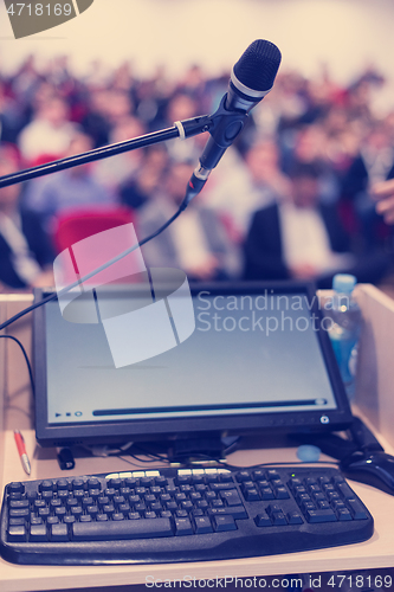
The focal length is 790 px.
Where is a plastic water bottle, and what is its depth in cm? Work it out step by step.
Pixel: (346, 329)
Opposite edges: (342, 274), (349, 400)
Span in pixels = sqrt((349 - 342)**2 + (400 - 274)**2) = 126 px
True span ~ 19.5 cm
Distance = focal length * true span / span in pixels = 790 * 19.5 / 126 = 122.3 cm
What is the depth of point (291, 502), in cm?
95.8
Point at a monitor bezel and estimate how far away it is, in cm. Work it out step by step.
Pixel: (201, 420)
Opposite edges: (36, 406), (338, 375)
Span in pixels = sqrt((338 - 36)**2 + (406 - 375)**2) = 304 px
True span ~ 40.9 cm
Distance = focal length * true span / span in pixels = 790 * 40.9 / 304 = 106.3 cm
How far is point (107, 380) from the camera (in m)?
1.070
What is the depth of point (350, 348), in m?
1.209
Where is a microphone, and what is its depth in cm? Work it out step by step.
Pixel: (237, 107)
Opposite edges: (183, 207), (270, 42)
Span in pixels = sqrt((270 - 183)**2 + (207 - 42)**2) = 187 px
True span ~ 19.9 cm
Distance = focal length * true span / span in pixels = 790 * 19.9 / 187 = 84.1 cm
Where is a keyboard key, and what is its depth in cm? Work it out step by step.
Pixel: (121, 529)
Opposite edges: (71, 532), (170, 527)
Span in pixels = sqrt((170 - 71)**2 + (532 - 527)**2) = 99 px
True span ~ 11.4 cm
Distance = focal length * true span / span in pixels = 790 * 11.4 / 99 = 91.0 cm
